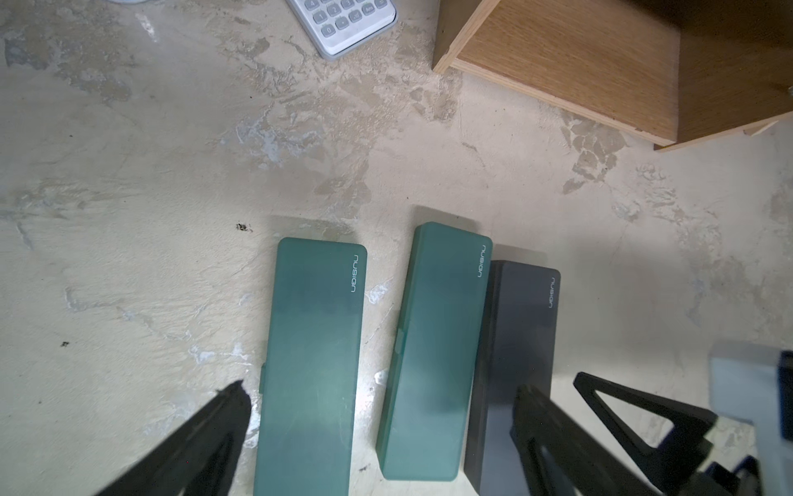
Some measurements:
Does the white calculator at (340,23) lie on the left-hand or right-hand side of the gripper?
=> left
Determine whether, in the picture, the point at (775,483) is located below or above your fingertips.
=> below
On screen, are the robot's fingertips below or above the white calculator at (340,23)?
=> below
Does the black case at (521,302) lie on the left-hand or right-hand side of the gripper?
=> right
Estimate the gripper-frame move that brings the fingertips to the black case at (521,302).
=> right by 5.0 in; down by 2.9 in; forward by 5.5 in
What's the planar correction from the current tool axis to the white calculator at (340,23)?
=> left by 1.4 in; up by 5.3 in
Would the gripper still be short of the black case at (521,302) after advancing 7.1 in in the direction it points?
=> nope
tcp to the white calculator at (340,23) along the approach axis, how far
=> 8.5 in
